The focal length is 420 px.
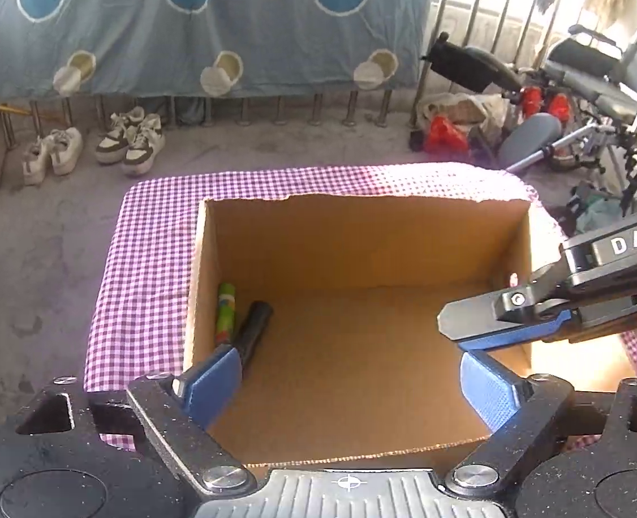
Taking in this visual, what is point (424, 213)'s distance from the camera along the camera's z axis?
352 millimetres

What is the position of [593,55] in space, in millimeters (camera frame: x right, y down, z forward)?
(976, -740, 1166)

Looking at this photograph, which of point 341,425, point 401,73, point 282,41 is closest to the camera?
point 341,425

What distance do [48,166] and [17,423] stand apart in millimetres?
1499

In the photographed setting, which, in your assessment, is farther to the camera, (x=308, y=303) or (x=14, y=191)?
(x=14, y=191)

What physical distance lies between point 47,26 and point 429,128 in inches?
53.17

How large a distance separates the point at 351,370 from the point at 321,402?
0.127 ft

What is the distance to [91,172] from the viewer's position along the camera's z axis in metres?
1.244

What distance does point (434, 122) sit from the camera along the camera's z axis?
1.306 m

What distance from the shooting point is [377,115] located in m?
1.646

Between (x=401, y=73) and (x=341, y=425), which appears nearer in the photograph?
(x=341, y=425)

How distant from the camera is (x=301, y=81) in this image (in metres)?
1.429

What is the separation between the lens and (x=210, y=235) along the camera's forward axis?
12.74 inches

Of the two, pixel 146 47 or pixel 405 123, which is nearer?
pixel 146 47

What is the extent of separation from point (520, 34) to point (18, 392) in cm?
204.1

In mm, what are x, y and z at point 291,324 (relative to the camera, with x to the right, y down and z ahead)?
(-23, 56, 364)

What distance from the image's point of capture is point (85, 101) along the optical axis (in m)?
1.308

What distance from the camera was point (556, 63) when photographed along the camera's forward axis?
1.173 meters

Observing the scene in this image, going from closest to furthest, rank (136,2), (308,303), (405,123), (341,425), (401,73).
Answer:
1. (341,425)
2. (308,303)
3. (136,2)
4. (401,73)
5. (405,123)

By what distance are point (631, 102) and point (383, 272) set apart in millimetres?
1228

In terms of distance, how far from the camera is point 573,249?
133 millimetres

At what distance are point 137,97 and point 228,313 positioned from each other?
1285 mm

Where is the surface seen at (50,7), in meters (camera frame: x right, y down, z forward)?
(-0.899, -0.809, 1.003)
